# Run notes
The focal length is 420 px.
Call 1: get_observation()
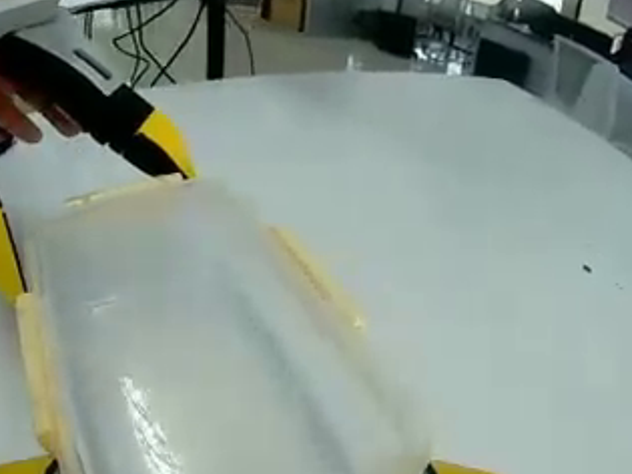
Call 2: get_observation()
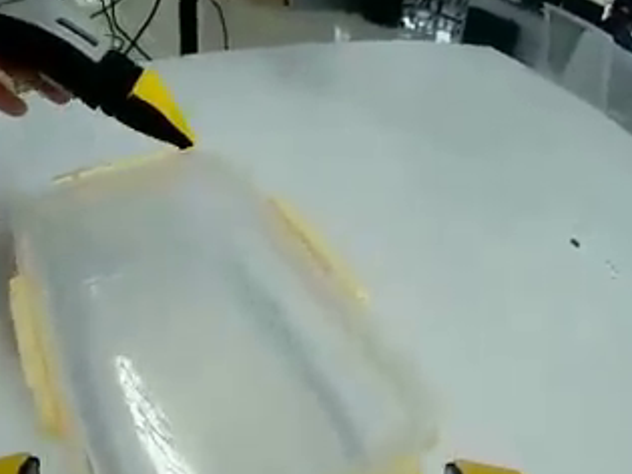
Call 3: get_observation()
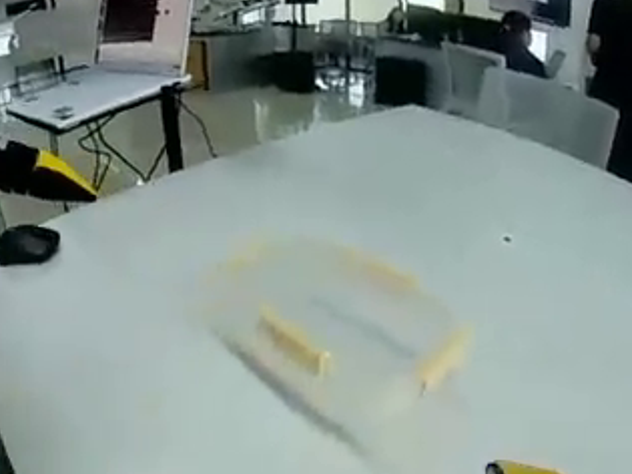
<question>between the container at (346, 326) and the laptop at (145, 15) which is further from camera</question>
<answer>The laptop</answer>
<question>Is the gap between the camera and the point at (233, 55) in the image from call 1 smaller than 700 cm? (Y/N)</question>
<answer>Y</answer>
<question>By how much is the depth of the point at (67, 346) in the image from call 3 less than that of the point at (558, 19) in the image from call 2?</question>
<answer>113.9 cm</answer>
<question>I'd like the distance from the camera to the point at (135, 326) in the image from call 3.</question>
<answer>36.0 cm</answer>
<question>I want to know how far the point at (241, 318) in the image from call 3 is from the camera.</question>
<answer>38.0 cm</answer>
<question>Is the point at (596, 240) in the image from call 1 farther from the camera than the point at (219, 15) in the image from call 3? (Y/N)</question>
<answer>N</answer>
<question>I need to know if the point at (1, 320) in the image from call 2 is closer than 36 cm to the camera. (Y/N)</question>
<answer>Y</answer>
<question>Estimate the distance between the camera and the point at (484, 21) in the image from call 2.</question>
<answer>332.2 cm</answer>
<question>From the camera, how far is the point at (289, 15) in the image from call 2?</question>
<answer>392.2 cm</answer>
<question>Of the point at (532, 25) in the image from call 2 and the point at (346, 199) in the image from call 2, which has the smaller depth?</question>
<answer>The point at (346, 199) in the image from call 2</answer>
